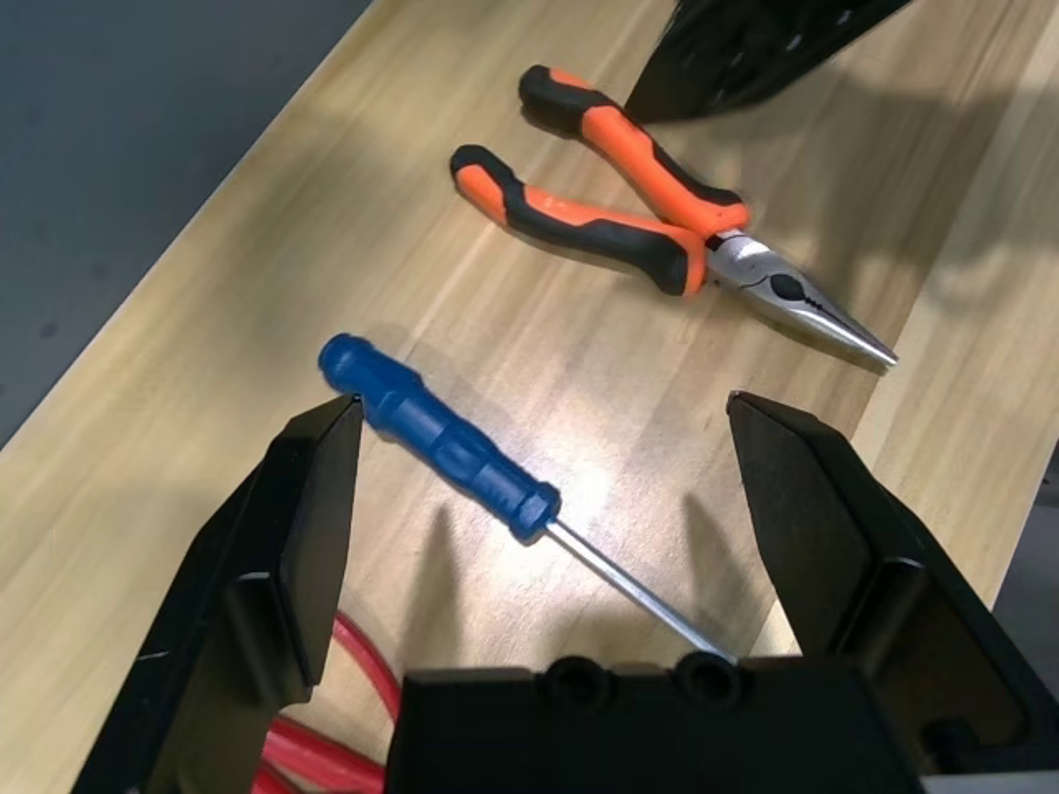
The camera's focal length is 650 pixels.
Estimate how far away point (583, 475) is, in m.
0.204
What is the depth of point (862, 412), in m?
0.201
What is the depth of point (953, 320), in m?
0.210
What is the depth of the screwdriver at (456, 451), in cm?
19.6
